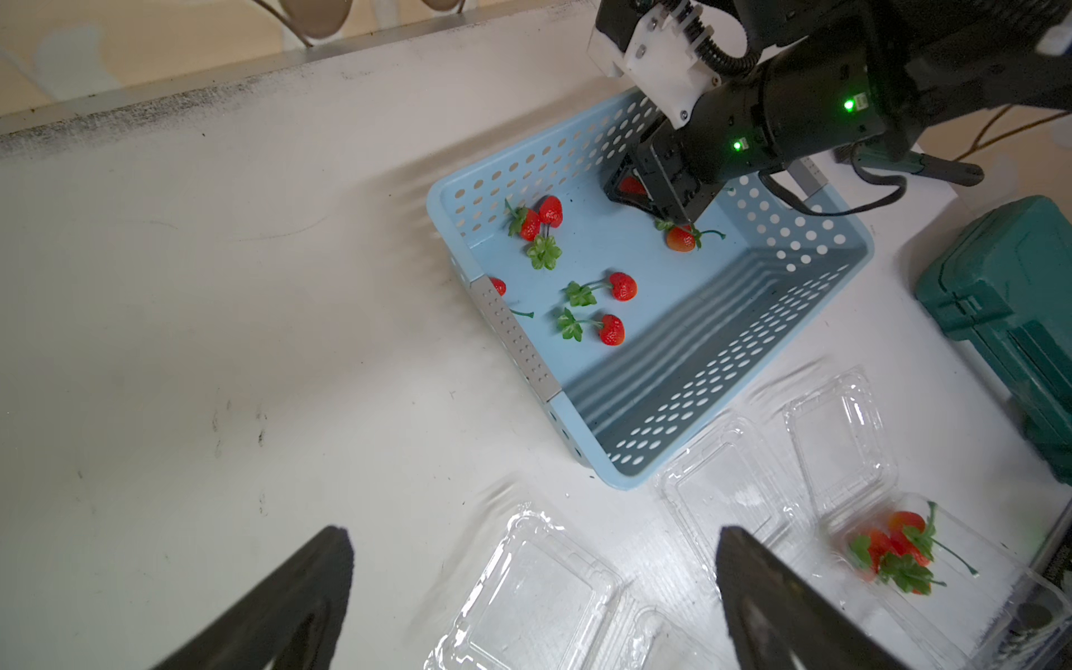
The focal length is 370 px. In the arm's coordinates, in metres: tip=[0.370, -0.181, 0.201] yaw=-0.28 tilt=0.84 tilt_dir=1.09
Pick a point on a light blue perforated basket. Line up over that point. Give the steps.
Light blue perforated basket: pixel (723, 303)
Where the gripper would land: (478, 503)
Gap right in the image ≈ 0.219 m
Gap up in the image ≈ 0.160 m
Image right, in the arm's axes = (cos(yaw), sin(yaw)) = (cos(-0.28), sin(-0.28)) = (0.961, -0.276)
Image up, in the arm's axes = (-sin(yaw), cos(yaw)) = (0.276, 0.961)
Move = gap right * image right + gap up * image up = 0.219 * (0.961, -0.276) + 0.160 * (0.276, 0.961) = (0.255, 0.093) m
Target = tip + move = (0.370, -0.181) + (0.255, 0.093) = (0.625, -0.088) m
Length of the move = sqrt(0.255^2 + 0.093^2) = 0.271 m
Already lined up (within 0.02 m)? 0.271 >= 0.02, so no
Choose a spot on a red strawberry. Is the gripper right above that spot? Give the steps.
Red strawberry: pixel (623, 285)
Where the gripper would land: (478, 503)
Gap right in the image ≈ 0.113 m
Gap up in the image ≈ 0.163 m
Image right, in the arm's axes = (cos(yaw), sin(yaw)) = (cos(-0.28), sin(-0.28)) = (0.961, -0.276)
Image up, in the arm's axes = (-sin(yaw), cos(yaw)) = (0.276, 0.961)
Move = gap right * image right + gap up * image up = 0.113 * (0.961, -0.276) + 0.163 * (0.276, 0.961) = (0.154, 0.125) m
Target = tip + move = (0.370, -0.181) + (0.154, 0.125) = (0.524, -0.056) m
Length of the move = sqrt(0.154^2 + 0.125^2) = 0.198 m
Lined up (within 0.02 m)? 0.198 >= 0.02, so no
